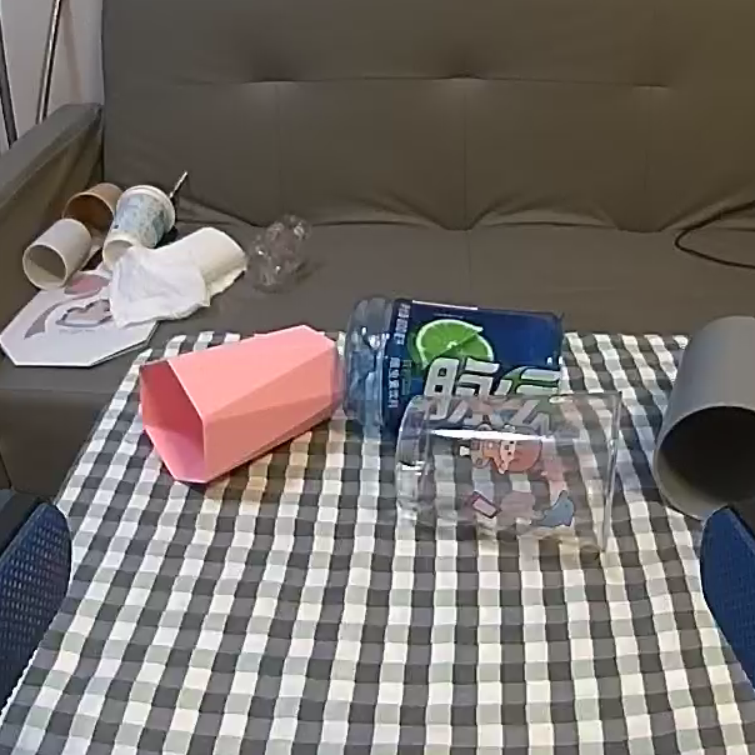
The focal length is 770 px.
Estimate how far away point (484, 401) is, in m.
0.339
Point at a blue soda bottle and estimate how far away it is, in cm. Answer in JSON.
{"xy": [456, 376], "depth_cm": 37.4}
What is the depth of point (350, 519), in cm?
35.3
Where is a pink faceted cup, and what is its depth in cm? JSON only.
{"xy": [240, 399], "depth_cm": 35.7}
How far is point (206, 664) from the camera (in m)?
0.274
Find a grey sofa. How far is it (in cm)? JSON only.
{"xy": [451, 144], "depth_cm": 116.9}
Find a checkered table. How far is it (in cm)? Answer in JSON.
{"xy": [363, 741], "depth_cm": 24.3}
